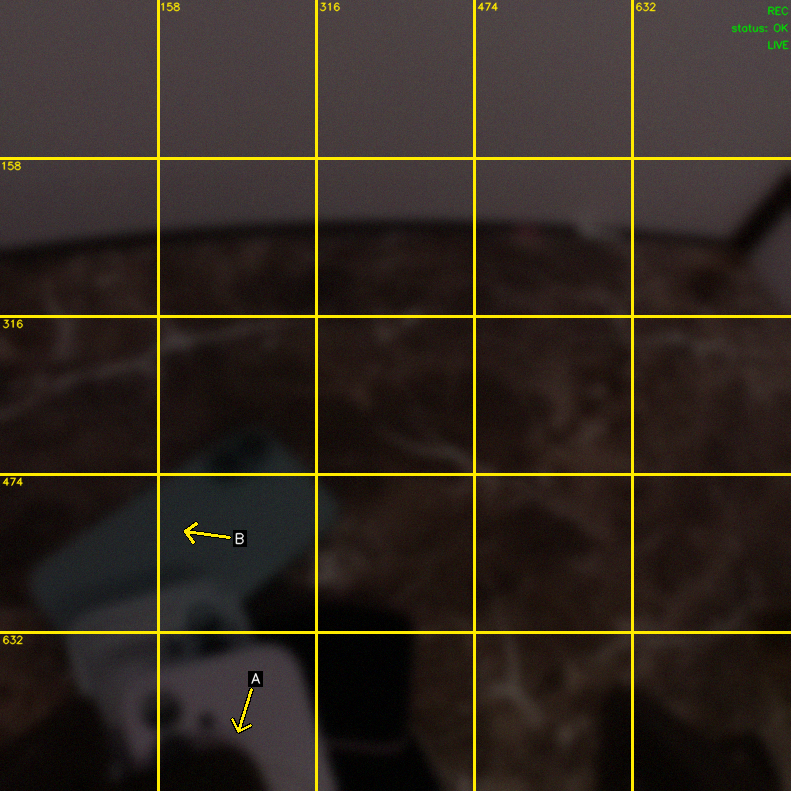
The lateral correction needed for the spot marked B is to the left.
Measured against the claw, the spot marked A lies left.
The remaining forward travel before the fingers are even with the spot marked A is 81 millimeters.
